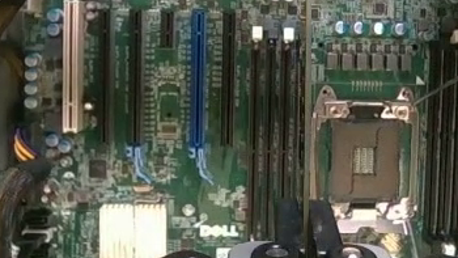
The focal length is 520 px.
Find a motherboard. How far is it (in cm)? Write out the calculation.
Position in the image: (185, 68)
Edge pixels: (23, 123), (413, 100)
Size in pixels = √((413 - 23)² + (123 - 100)²) = 391 px
Actual size ≈ 26.6 cm
Distance from the camera = focal length × actual size / size in pixels = 520 × 26.6 / 391 = 35.4 cm
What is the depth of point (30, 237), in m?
0.342
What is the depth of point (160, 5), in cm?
34.7
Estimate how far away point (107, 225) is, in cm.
34.9
